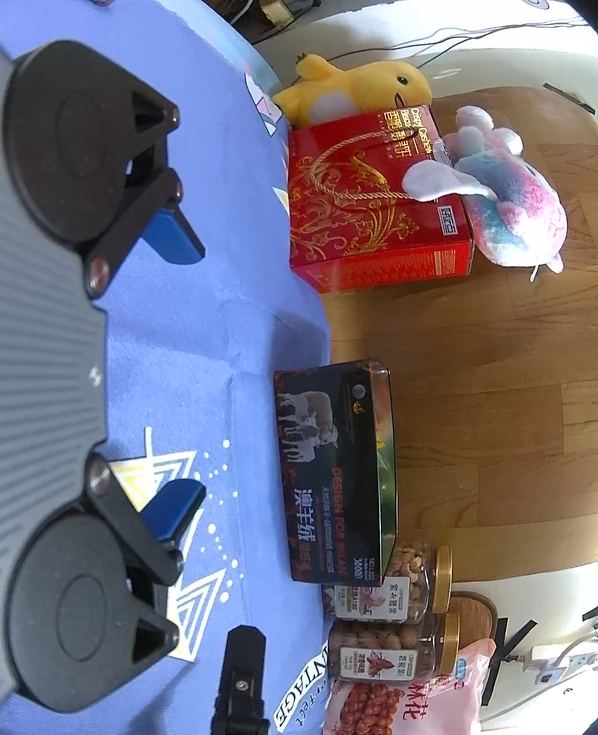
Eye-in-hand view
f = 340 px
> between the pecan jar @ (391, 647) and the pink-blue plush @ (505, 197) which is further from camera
the pecan jar
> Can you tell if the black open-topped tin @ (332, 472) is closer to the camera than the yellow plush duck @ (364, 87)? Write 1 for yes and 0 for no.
1
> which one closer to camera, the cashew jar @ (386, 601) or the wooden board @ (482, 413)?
the cashew jar
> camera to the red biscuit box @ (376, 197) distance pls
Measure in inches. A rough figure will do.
13 inches
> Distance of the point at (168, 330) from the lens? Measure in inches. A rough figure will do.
7 inches
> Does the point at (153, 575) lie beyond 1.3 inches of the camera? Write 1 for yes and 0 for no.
1
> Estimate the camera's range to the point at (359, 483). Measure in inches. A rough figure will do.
10 inches
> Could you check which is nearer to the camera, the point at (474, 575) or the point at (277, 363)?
the point at (277, 363)
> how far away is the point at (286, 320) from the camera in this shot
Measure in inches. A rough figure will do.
12 inches
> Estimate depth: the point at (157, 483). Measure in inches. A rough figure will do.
6 inches
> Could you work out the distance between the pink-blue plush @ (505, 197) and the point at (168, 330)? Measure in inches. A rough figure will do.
13 inches
